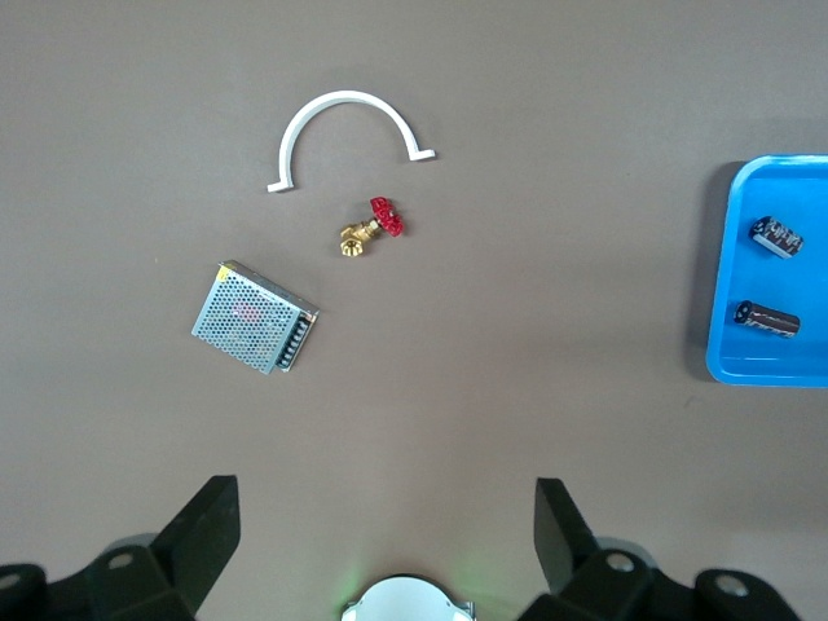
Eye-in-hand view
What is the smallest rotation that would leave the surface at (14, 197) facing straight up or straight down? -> 0 deg
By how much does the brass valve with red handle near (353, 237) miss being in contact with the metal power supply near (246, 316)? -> 78 millimetres
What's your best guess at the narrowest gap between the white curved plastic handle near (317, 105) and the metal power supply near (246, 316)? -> 95 millimetres
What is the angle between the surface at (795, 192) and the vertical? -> 89 deg
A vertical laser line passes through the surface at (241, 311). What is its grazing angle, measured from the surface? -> 86 deg
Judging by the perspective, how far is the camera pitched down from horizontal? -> 77 deg
